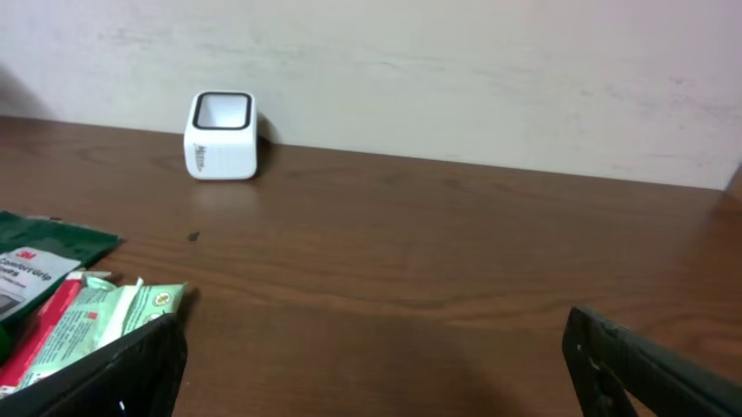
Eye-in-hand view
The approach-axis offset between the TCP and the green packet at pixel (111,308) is 14.1 centimetres.
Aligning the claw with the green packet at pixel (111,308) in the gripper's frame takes 18.5 centimetres left and 10.7 centimetres down.
